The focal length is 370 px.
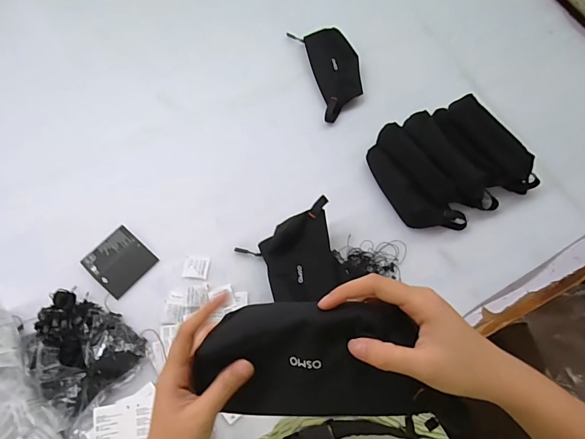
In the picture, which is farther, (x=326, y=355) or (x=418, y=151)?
(x=418, y=151)

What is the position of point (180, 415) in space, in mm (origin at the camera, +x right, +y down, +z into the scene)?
(-88, 153, 292)

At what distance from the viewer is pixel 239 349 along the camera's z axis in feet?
1.011

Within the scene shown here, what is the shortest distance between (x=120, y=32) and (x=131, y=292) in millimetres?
666

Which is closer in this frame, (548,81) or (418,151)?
(418,151)

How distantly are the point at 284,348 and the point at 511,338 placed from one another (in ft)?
2.318

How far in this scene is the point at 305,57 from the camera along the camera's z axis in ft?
2.591

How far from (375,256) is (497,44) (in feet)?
1.928

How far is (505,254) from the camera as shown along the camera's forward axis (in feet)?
2.051

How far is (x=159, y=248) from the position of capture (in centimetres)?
63.6

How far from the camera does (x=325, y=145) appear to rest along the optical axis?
72.1cm

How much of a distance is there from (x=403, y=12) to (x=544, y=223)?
0.571 metres

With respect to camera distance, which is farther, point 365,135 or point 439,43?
point 439,43

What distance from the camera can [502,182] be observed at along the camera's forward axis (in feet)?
2.166

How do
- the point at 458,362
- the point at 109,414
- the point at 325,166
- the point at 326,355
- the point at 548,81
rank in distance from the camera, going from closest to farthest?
the point at 458,362, the point at 326,355, the point at 109,414, the point at 325,166, the point at 548,81

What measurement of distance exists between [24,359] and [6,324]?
0.064 m

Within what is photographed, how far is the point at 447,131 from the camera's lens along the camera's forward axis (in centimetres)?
68.7

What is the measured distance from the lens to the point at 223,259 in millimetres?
633

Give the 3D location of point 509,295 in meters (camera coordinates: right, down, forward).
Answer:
(0.364, 0.128, 0.626)

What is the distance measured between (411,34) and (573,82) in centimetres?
35.3

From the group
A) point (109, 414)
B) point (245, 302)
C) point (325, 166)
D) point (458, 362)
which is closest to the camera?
point (458, 362)

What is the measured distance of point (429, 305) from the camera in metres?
0.272

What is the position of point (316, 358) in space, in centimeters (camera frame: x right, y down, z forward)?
(1.9, 10.9, 29.1)
